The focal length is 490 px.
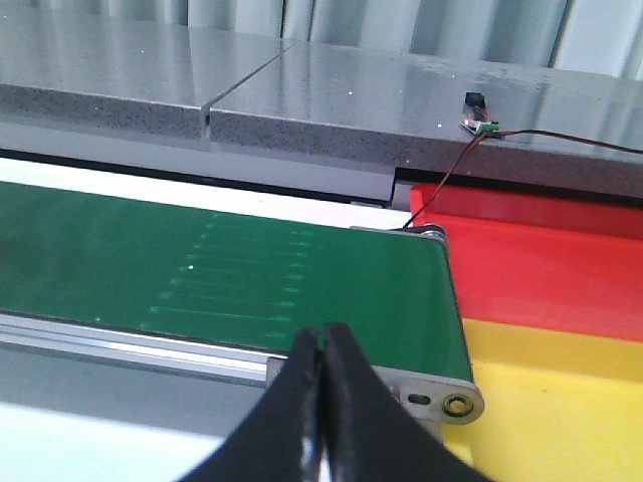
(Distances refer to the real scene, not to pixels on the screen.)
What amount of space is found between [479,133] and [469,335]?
265 millimetres

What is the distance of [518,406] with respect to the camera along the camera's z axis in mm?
335

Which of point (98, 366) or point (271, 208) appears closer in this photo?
point (98, 366)

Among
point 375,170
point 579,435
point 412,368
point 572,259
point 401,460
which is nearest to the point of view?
point 401,460

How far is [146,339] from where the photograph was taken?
0.268m

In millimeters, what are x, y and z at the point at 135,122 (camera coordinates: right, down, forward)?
(-211, -123, 571)

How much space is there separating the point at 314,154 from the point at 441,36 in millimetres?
722

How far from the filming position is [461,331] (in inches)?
11.51

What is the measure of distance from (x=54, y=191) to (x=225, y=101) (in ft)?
0.797

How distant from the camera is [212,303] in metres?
0.294

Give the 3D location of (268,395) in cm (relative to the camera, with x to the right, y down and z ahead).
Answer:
(-0.8, 2.8, 8.3)

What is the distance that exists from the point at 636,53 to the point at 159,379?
117.2 cm

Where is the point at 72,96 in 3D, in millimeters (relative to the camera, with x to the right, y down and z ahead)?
(-278, -150, 566)

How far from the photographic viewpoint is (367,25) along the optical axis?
1122mm

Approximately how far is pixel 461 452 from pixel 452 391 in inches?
1.58

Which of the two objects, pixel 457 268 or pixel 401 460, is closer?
pixel 401 460

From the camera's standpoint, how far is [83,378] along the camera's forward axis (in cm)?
32.4

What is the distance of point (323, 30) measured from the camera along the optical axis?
1139mm

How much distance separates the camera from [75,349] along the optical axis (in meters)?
0.277

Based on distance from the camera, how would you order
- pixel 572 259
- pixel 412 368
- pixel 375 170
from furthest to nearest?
pixel 375 170 > pixel 572 259 > pixel 412 368

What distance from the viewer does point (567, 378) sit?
0.360m

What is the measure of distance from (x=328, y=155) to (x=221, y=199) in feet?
0.439

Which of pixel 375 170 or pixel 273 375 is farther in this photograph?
pixel 375 170
